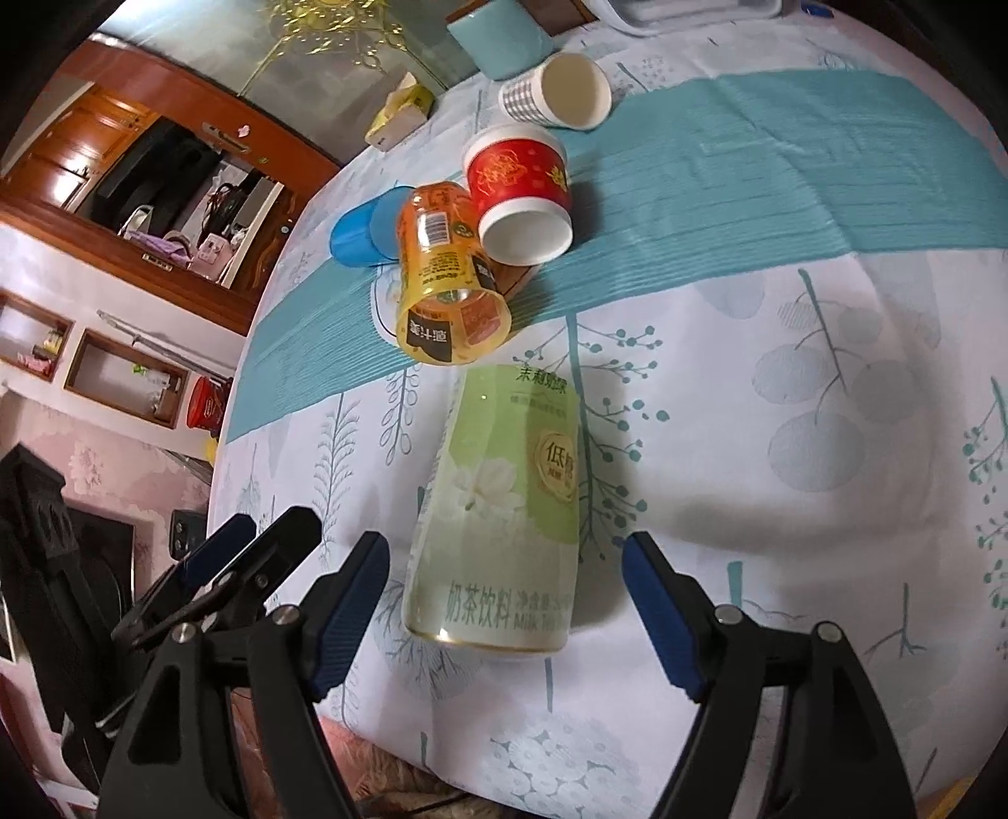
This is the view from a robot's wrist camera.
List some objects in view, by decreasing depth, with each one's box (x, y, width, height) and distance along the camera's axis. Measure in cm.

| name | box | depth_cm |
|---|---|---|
| red container | [186, 377, 40, 55] | 113.3 |
| blue plastic cup | [329, 186, 86, 82] | 27.1 |
| orange plastic bottle | [396, 182, 115, 183] | 23.4 |
| red paper cup | [464, 123, 109, 143] | 17.9 |

